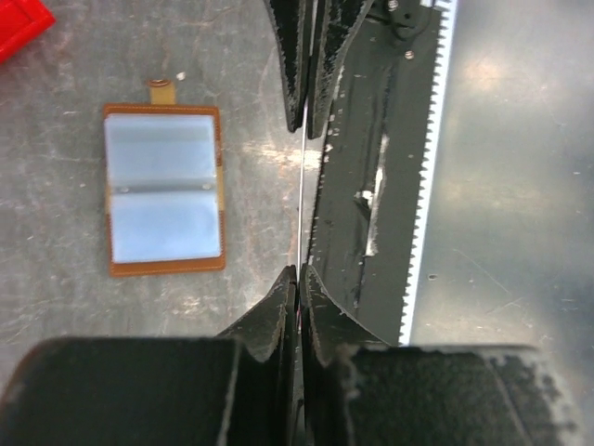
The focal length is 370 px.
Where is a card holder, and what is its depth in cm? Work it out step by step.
Location: (163, 152)
Opposite edges: (159, 80), (167, 273)
Size in the image = √((167 − 159)² + (273 − 80)²) = 193 px
Actual size ≈ 18.1 cm
Depth = focal length × actual size ÷ size in the image = 370 × 18.1 ÷ 193 = 34.7 cm
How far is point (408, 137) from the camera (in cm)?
40.1
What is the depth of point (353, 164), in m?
0.39
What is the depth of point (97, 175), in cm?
33.1
